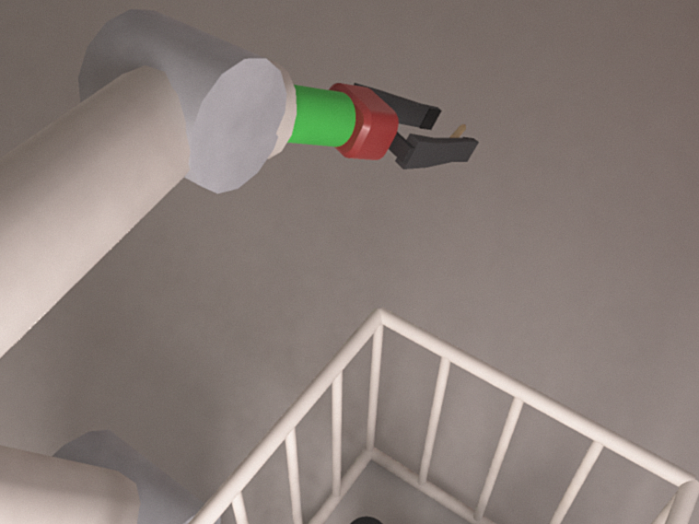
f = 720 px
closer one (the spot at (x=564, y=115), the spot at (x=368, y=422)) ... The spot at (x=368, y=422)
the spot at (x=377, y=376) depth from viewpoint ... 0.56 m
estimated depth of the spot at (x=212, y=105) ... 0.44 m
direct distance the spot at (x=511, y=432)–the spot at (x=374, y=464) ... 0.19 m
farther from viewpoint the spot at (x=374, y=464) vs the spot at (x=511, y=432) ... The spot at (x=374, y=464)
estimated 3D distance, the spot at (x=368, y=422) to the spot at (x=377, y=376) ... 0.07 m
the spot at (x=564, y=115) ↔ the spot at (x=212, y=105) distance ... 0.70 m
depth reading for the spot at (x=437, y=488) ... 0.62 m
